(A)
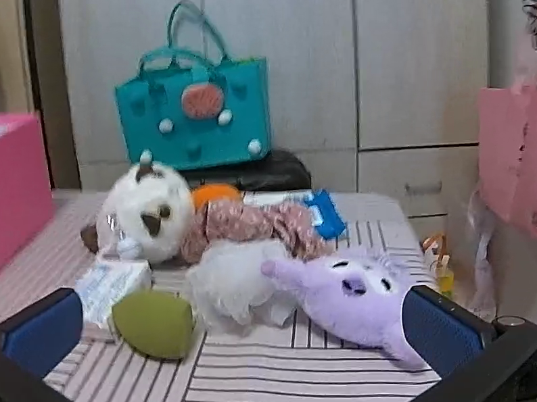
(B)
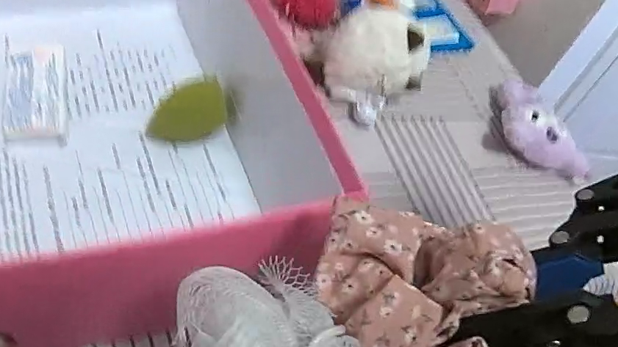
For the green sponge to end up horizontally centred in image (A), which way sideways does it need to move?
right

